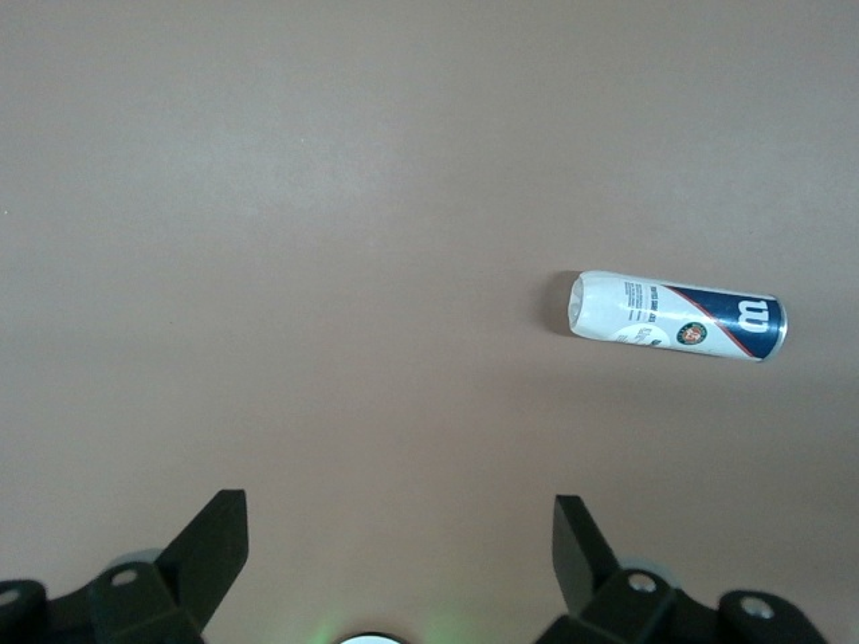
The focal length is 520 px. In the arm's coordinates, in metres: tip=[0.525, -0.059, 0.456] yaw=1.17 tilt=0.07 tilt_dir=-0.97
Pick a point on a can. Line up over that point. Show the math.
Can: at (615, 307)
Where the gripper would land: (440, 322)
Gap right in the picture ≈ 0.183 m
Gap up in the picture ≈ 0.023 m
Picture right, in the arm's axes = (cos(yaw), sin(yaw)) = (cos(1.17), sin(1.17)) = (0.390, 0.921)
Picture up, in the arm's axes = (-sin(yaw), cos(yaw)) = (-0.921, 0.390)
Move = gap right × picture right + gap up × picture up = 0.183 × (0.390, 0.921) + 0.023 × (-0.921, 0.390) = (0.050, 0.178) m
Target = tip + move = (0.525, -0.059) + (0.050, 0.178) = (0.575, 0.119) m
Distance to move = √(0.050² + 0.178²) = 0.185 m
Lined up to begin with (within 0.02 m)? 0.185 ≥ 0.02, so no
